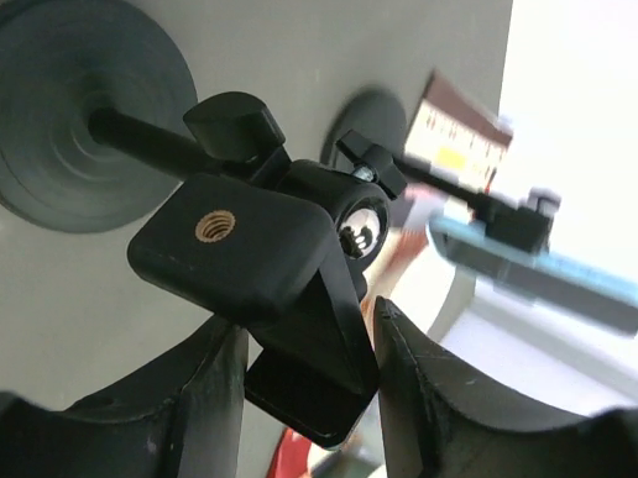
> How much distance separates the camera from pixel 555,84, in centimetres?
About 64.0 cm
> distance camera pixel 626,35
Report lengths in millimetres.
About 548 mm
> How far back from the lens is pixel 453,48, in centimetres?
About 50.4 cm
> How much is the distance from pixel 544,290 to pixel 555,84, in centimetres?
About 42.7 cm
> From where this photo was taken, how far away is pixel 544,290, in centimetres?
About 32.4 cm
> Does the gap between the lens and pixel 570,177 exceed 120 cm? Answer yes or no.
No
